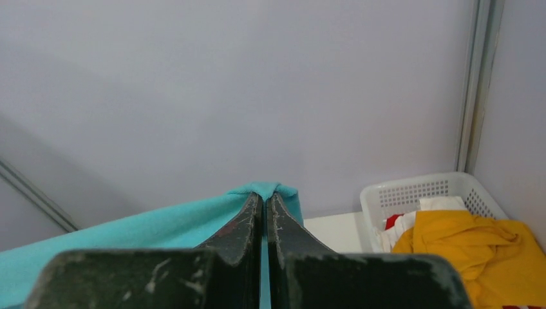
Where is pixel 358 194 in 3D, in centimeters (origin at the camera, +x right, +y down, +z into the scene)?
(23.6, 10.7, 77.3)

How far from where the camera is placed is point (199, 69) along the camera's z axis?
58.4 cm

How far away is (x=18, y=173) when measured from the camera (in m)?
0.81

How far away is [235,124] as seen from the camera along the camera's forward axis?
66.1 cm

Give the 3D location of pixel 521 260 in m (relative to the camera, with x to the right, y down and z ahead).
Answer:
(0.429, 0.180, 0.476)

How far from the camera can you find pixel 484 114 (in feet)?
1.86

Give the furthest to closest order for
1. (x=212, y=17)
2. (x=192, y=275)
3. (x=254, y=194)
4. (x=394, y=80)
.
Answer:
(x=394, y=80)
(x=212, y=17)
(x=254, y=194)
(x=192, y=275)

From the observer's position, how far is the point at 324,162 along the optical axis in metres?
0.71

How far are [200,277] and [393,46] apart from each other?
0.59 metres

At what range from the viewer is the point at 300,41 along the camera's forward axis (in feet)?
1.75

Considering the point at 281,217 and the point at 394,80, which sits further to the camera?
the point at 394,80

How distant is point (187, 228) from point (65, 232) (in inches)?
41.22

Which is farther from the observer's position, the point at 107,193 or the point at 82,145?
the point at 107,193

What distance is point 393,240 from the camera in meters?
0.63

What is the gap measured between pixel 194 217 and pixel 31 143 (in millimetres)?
855

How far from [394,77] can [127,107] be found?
0.60 meters

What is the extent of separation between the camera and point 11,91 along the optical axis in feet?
2.12

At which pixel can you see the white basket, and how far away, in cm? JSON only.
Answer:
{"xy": [412, 189], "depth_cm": 69.6}
